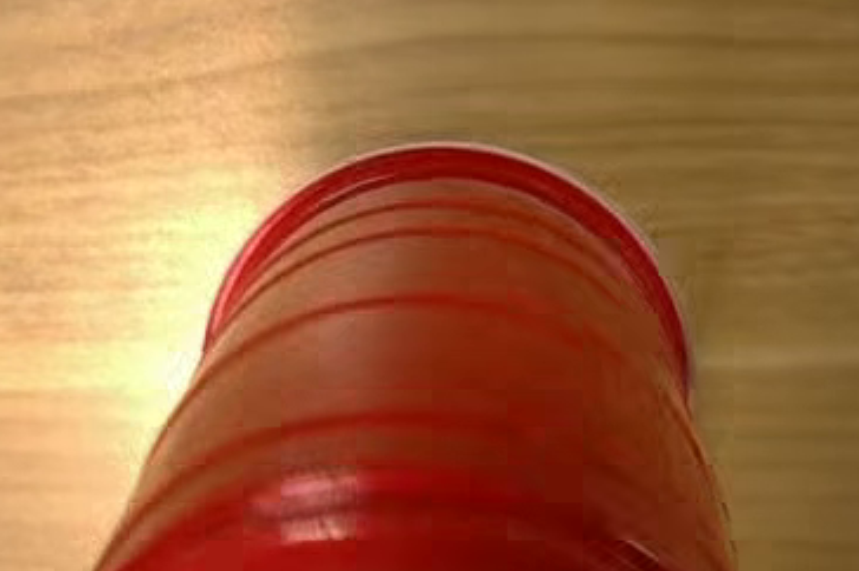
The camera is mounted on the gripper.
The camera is 170 millimeters above the table.
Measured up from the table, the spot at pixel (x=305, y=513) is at 108 millimeters.
